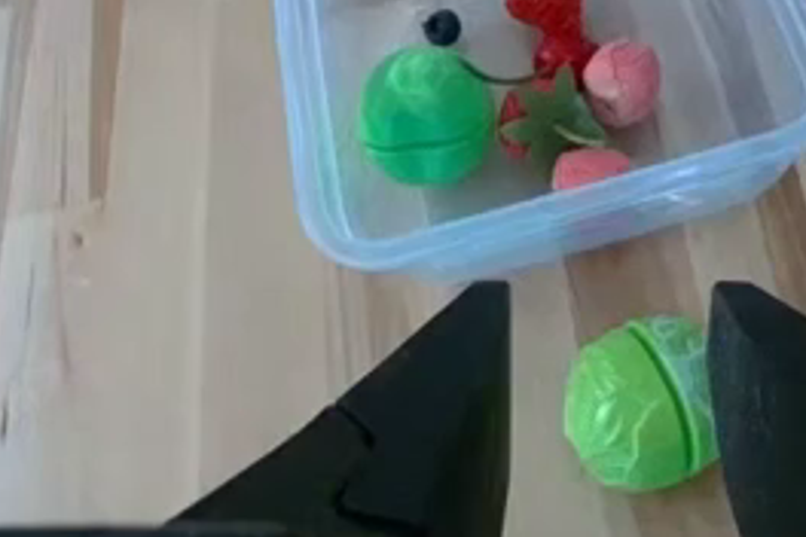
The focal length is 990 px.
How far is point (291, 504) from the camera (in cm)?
6.0
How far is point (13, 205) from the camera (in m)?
0.409
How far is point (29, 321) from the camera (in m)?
0.380
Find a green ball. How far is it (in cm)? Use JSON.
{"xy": [642, 404], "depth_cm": 29.1}
